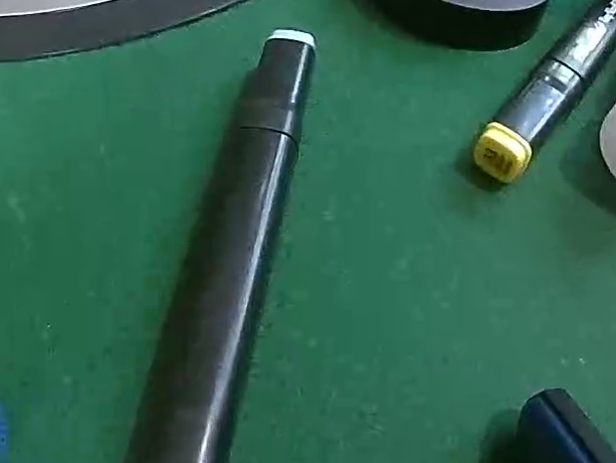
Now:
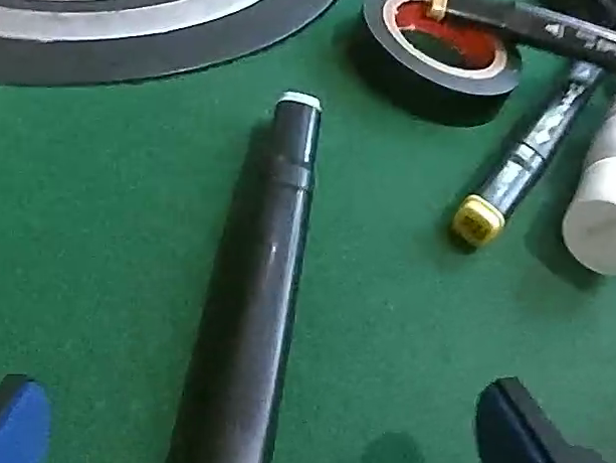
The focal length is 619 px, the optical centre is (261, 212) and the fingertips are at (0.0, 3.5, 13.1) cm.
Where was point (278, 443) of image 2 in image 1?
[244, 423]
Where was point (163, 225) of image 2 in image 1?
[152, 185]
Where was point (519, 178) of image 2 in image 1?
[551, 100]
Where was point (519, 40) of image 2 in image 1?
out of view
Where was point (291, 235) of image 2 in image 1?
[269, 185]
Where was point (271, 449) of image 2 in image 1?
[231, 432]
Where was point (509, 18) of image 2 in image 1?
out of view
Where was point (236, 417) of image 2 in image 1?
[188, 398]
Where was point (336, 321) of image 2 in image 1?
[338, 276]
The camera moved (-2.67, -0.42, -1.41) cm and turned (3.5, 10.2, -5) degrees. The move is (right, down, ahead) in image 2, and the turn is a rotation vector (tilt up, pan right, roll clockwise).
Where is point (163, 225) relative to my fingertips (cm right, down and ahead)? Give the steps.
Match in image 1: (152, 185)
Lens distortion: small
With the camera's turn undone = (152, 185) rotated by (-3.5, -10.2, 5) degrees = (35, 208)
Parallax in x = 35 - 163 = -128 px
Pixels from centre = 35 - 261 = -226 px
Depth = (focal length * move right - pixels from centre * move ahead) / parallax = (619 * (-2.67) - (-226) * (-1.41)) / (-128) = (-1652.73 - 318.66) / (-128) = -1971.39 / (-128) = 15.4 cm
Right of the camera = (x - centre x) * depth / focal length = (163 - 261) * 15.4 / 619 = -2.4 cm
Down from the camera = (y - centre y) * depth / focal length = (225 - 212) * 15.4 / 619 = 0.3 cm
From the fingertips = (right, down, depth) - fingertips = (-2.4, 0.3, 15.4) - (0.0, 3.5, 13.1) = (-2.4, -3.2, 2.3) cm
Would closing now pinch that exact spot? no
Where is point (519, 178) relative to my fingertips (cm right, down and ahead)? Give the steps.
Match in image 1: (551, 100)
Lens distortion: too large to triangulate
Estimated depth ≈ 17.3 cm
Right of the camera ≈ 7.7 cm
Down from the camera ≈ -1.0 cm
From the fingertips = (right, down, depth) - fingertips = (7.7, -1.0, 17.3) - (0.0, 3.5, 13.1) = (7.7, -4.5, 4.2) cm
Would closing now pinch that exact spot? no
